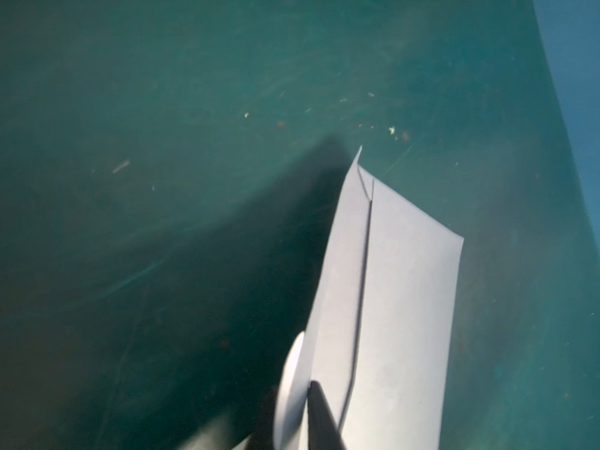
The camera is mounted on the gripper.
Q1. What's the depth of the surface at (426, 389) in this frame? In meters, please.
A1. 0.154 metres

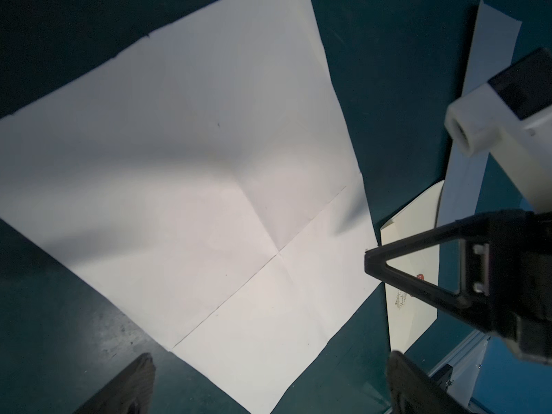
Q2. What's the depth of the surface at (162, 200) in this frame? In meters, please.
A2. 0.125 metres

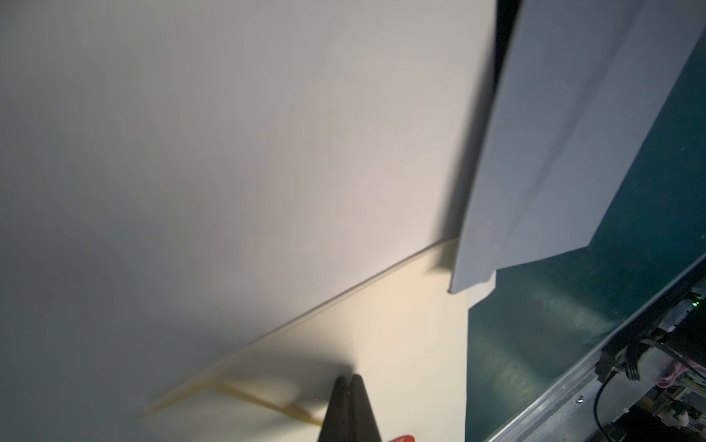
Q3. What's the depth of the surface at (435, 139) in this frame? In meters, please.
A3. 0.066 metres

